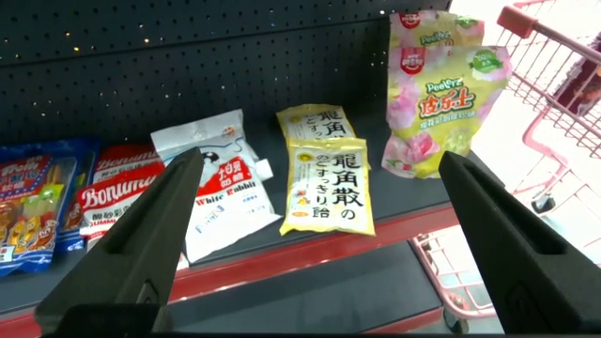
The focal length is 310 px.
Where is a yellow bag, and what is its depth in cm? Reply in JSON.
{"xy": [329, 202], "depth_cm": 45.0}
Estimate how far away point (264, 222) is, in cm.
44.1
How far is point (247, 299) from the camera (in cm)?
76.5
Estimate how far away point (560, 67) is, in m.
0.44
